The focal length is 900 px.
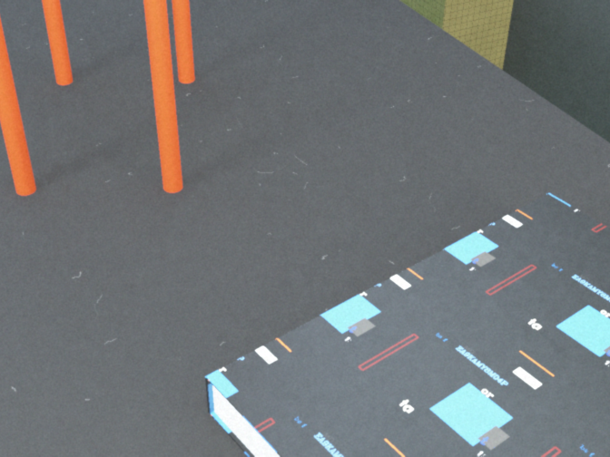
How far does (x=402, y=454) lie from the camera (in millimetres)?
356

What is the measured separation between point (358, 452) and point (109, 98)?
0.364m

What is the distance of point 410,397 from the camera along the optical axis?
379 millimetres

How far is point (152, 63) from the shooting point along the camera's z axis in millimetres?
489

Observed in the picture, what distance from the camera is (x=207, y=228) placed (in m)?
0.511

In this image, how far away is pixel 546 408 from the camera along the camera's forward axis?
0.375 m

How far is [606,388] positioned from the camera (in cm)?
38.5

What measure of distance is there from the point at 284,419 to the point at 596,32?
0.775m

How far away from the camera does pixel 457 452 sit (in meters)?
0.357

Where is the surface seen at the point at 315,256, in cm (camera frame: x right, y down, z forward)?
(0.6, 1.5, 49.2)

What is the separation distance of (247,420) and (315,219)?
0.174m

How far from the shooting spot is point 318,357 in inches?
15.65

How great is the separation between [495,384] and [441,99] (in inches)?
11.57

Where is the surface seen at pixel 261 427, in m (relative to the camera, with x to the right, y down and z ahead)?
(-0.018, 0.081, 0.366)

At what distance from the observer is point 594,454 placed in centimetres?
35.6

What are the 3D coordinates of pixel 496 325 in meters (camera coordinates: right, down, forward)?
(0.089, 0.045, 0.415)

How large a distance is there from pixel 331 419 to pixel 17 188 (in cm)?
26.6

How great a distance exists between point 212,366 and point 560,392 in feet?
0.520
